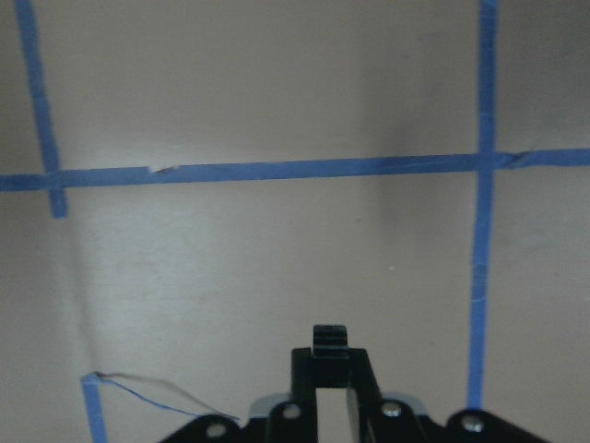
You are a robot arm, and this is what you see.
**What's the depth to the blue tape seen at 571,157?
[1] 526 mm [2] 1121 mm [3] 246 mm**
3

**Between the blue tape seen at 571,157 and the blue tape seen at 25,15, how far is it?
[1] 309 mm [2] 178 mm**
1

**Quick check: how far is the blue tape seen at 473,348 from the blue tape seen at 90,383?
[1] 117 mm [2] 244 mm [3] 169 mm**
2

